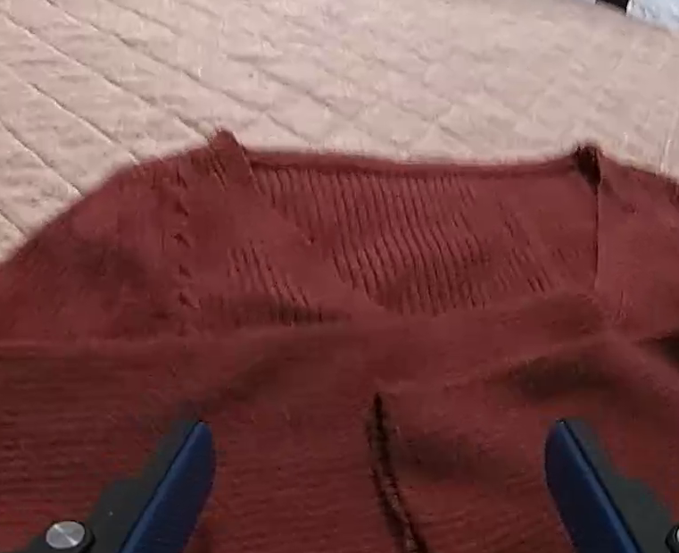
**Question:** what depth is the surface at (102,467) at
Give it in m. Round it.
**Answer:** 0.13 metres

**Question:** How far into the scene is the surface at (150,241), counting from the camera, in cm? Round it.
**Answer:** 18 centimetres

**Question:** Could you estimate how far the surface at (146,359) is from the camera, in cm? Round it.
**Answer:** 15 centimetres

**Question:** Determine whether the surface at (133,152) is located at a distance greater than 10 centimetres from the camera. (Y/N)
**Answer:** Y

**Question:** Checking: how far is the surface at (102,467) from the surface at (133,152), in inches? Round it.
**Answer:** 6 inches

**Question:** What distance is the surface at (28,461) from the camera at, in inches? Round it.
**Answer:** 5 inches

